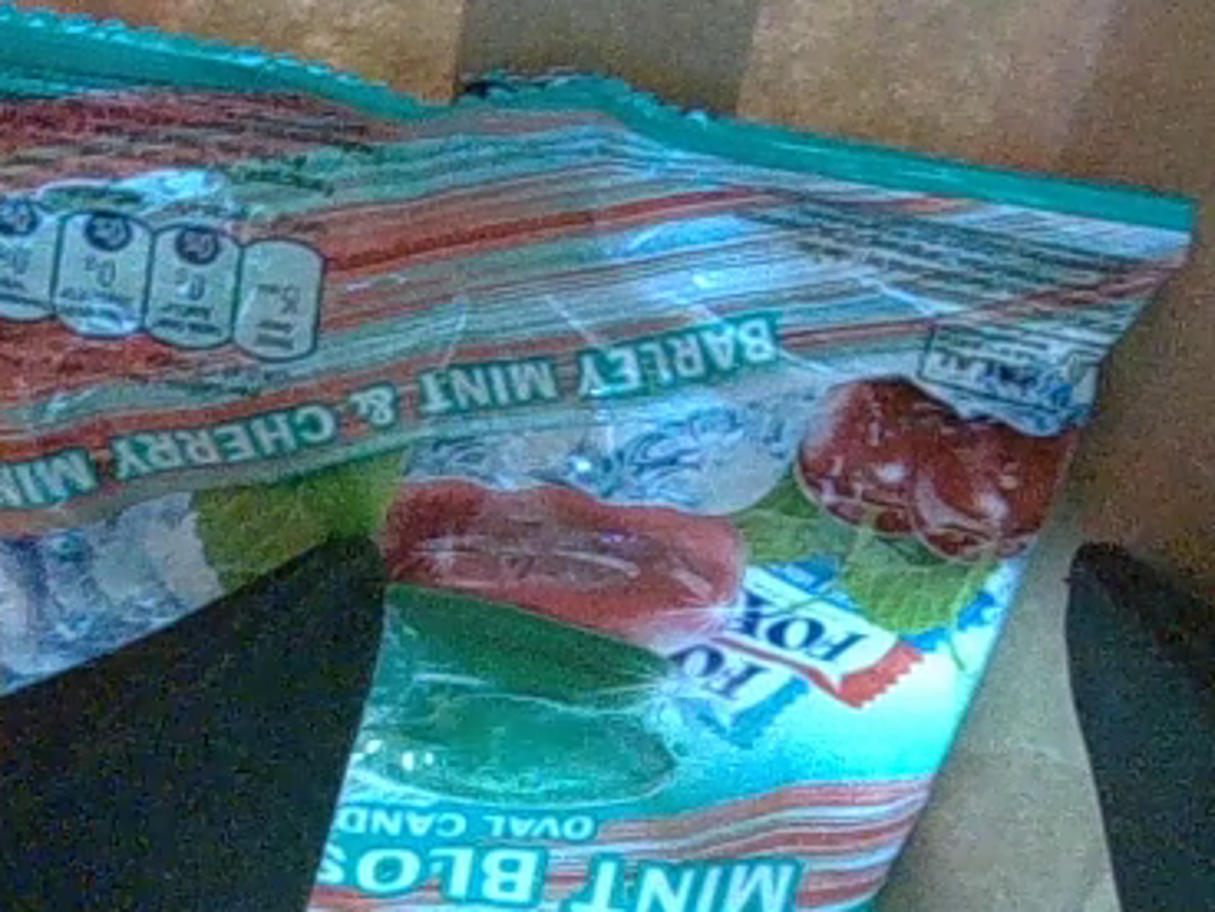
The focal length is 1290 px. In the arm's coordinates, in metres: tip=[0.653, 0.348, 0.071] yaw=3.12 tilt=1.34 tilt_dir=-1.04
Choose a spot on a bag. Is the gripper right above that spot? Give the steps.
Bag: at (698, 408)
Where the gripper would land: (717, 570)
Offset right in the picture ≈ 0.010 m
Offset up in the picture ≈ 0.018 m
Picture right, in the arm's axes = (cos(yaw), sin(yaw)) = (cos(3.12), sin(3.12)) = (-1.000, 0.022)
Picture up, in the arm's axes = (-sin(yaw), cos(yaw)) = (-0.022, -1.000)
Move = offset right × picture right + offset up × picture up = 0.010 × (-1.000, 0.022) + 0.018 × (-0.022, -1.000) = (-0.010, -0.018) m
Goal = tip + move = (0.653, 0.348) + (-0.010, -0.018) = (0.643, 0.330) m
Length of the move = √((-0.010)² + (-0.018)²) = 0.021 m
Lined up (within 0.02 m)? 0.021 ≥ 0.02, so no
